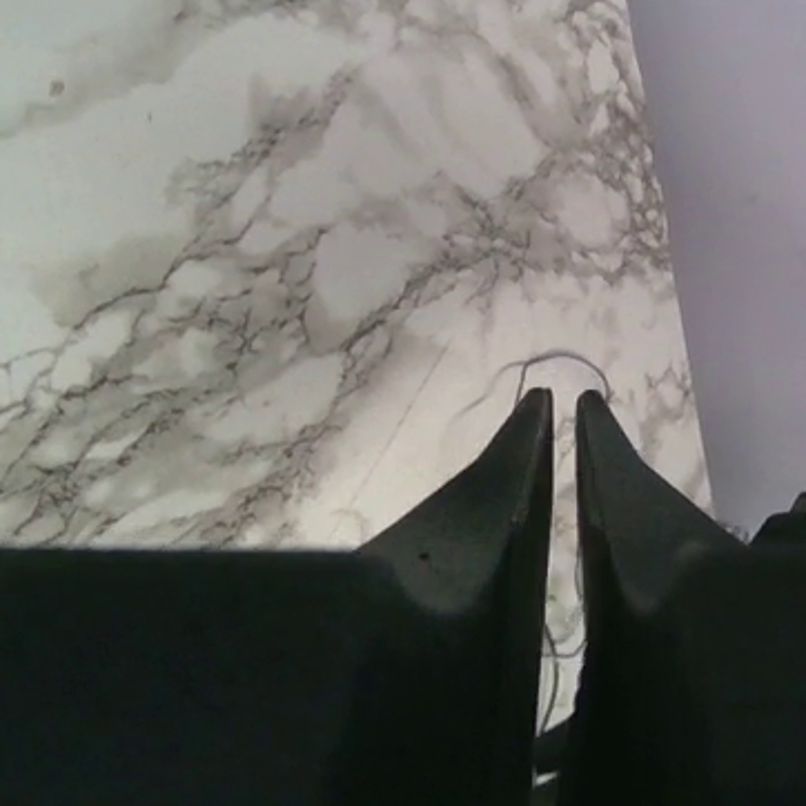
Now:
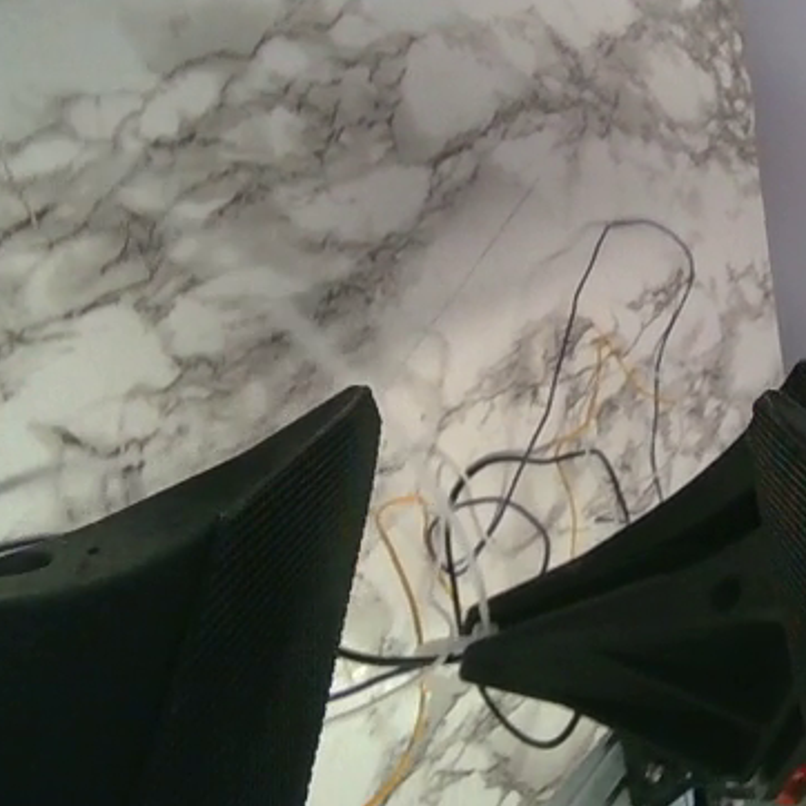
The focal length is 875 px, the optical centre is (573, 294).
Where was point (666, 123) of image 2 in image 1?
[579, 251]
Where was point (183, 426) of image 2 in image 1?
hidden
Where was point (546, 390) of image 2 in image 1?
hidden
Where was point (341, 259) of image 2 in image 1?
[257, 463]
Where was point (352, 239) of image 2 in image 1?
[268, 440]
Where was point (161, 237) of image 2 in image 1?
[75, 485]
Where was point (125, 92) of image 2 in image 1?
[36, 352]
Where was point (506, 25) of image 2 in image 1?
[415, 195]
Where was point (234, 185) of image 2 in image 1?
[148, 416]
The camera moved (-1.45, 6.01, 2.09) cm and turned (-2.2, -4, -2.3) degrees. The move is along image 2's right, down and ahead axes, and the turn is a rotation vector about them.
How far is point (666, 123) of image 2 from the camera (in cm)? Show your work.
Match in image 1: (579, 251)
Lens distortion: small
With the camera's turn undone = (579, 251) rotated by (2.2, 4, 2.3) degrees = (643, 219)
Parallax in y = 219 − 123 = 96 px
Pixels from centre = 219 − 294 = -75 px
Depth = (focal length × move down − pixels from centre × move ahead) / parallax = (875 × 6.01 − (-75) × 2.09) / 96 = (5258.75 − (-156.75)) / 96 = 5415.5 / 96 = 56.4 cm
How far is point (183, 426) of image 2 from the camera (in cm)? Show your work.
Match in image 1: hidden, so can't triangulate
Estimated depth ≈ 26.4 cm
